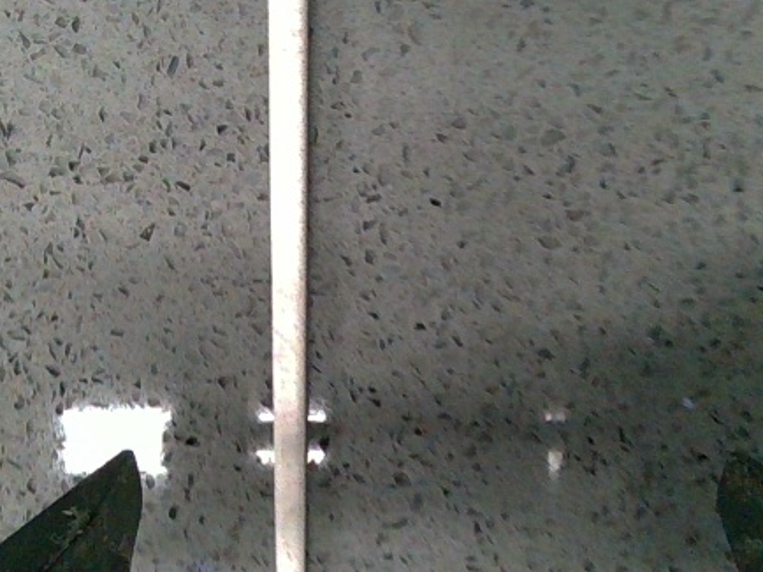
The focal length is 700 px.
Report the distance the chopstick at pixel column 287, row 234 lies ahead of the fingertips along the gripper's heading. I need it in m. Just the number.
0.044
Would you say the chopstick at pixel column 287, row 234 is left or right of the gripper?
left
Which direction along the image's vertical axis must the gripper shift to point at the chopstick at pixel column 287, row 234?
up
